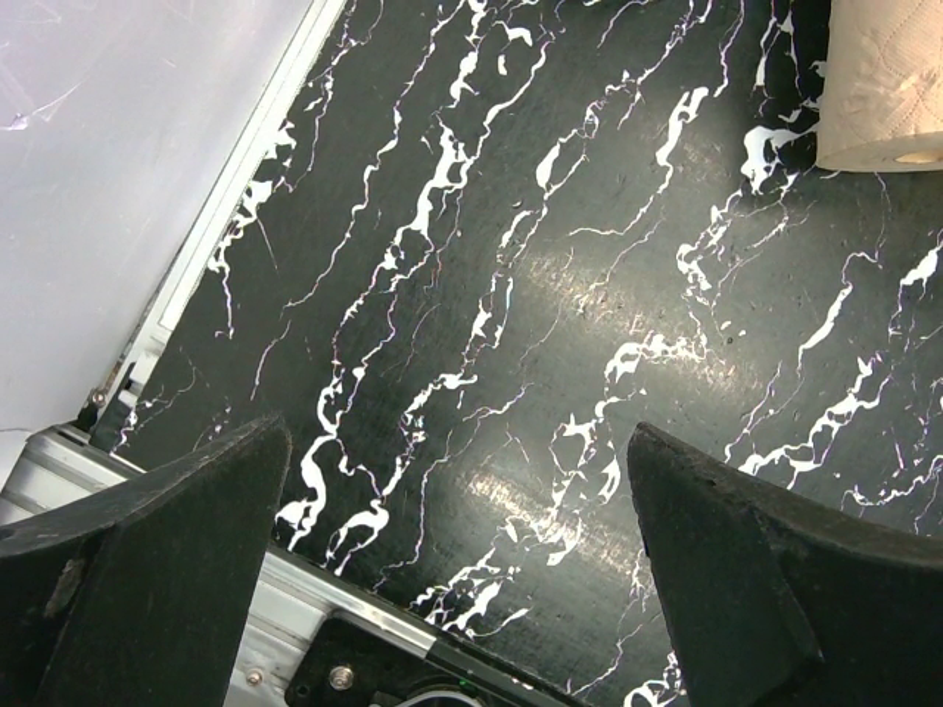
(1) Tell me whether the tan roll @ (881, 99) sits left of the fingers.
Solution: nope
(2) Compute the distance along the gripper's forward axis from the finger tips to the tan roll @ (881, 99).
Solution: Still 0.190 m.
